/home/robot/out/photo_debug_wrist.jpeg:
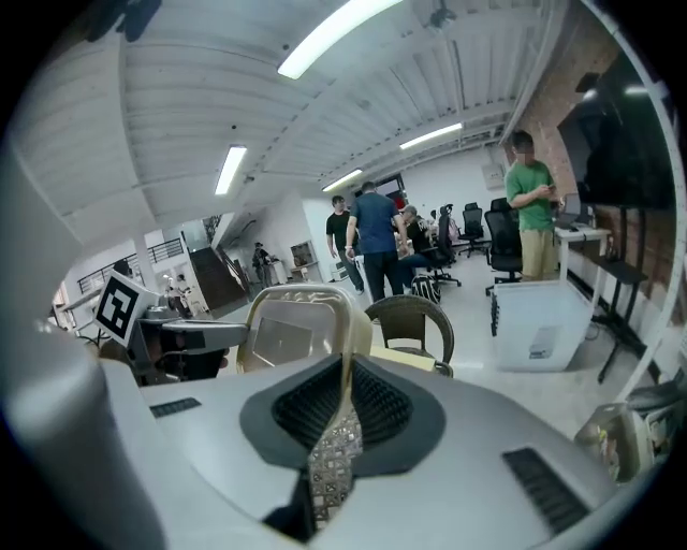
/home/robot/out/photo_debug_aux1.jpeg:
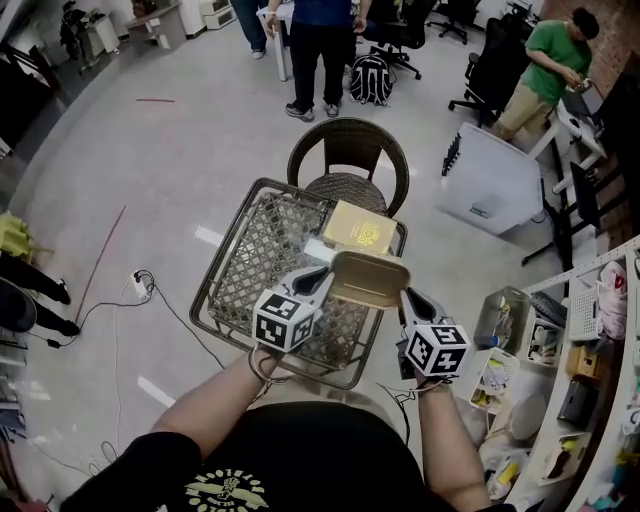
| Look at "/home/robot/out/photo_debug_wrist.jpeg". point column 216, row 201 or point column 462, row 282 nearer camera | Point column 462, row 282. |
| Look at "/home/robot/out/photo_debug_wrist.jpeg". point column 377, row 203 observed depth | 1.53 m. |
